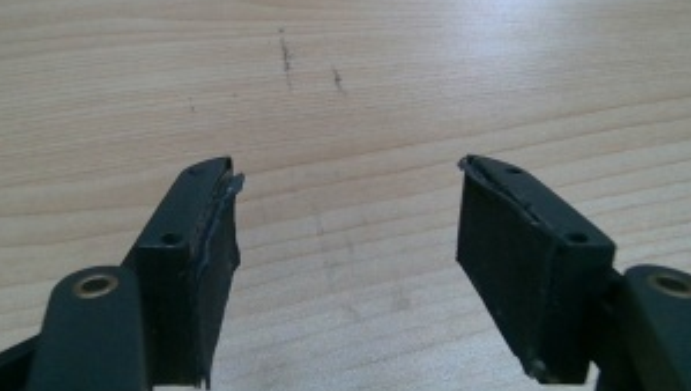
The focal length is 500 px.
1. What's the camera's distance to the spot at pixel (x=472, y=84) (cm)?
22.2 cm
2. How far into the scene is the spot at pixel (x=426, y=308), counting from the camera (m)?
0.166 m
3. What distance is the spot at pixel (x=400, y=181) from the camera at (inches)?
7.5 in
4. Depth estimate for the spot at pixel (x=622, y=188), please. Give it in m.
0.196 m
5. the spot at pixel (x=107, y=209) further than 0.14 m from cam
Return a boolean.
true
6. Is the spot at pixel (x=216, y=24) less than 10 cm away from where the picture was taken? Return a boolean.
false
